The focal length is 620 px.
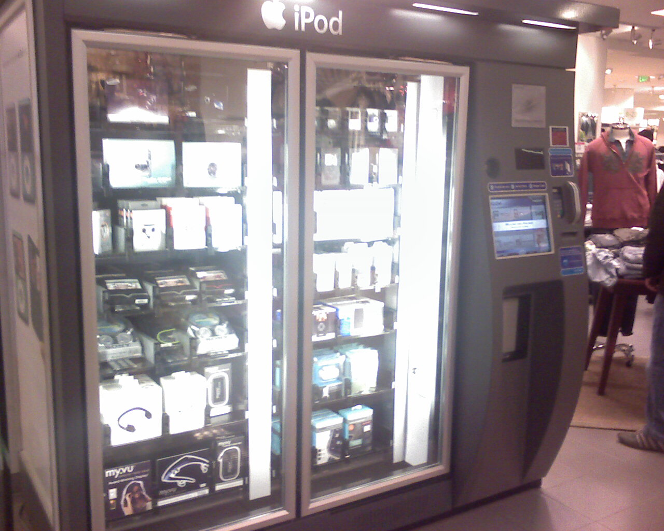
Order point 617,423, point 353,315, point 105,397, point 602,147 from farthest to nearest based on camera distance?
point 602,147 > point 617,423 > point 353,315 > point 105,397

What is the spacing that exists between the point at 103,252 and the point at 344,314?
1148 mm

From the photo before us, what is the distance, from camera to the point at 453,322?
8.99 ft

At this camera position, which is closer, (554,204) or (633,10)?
(554,204)

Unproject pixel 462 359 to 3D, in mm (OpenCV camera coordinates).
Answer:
(586, 421, 2785)

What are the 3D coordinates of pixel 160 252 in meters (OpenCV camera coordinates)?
(-0.68, -0.05, 2.45)

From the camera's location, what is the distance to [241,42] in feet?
6.82

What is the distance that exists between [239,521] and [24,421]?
3.22 feet

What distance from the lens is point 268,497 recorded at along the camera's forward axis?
8.78ft

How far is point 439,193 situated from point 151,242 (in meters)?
1.23

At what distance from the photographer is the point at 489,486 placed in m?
2.90

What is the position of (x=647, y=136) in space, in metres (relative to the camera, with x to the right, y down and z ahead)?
(3.61, -1.48, 7.09)

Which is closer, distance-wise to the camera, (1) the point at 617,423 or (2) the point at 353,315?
(2) the point at 353,315

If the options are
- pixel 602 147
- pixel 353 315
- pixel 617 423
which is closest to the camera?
pixel 353 315

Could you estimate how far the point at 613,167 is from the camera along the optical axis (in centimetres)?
538

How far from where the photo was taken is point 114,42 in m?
1.85

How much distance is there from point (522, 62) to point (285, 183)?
3.92 ft

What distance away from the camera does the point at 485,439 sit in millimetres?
2744

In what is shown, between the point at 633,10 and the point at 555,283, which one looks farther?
the point at 633,10

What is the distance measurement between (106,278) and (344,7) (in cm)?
137

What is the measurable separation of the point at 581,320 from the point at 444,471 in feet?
3.10

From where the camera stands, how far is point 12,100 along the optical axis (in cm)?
215

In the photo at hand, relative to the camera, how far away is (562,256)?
111 inches
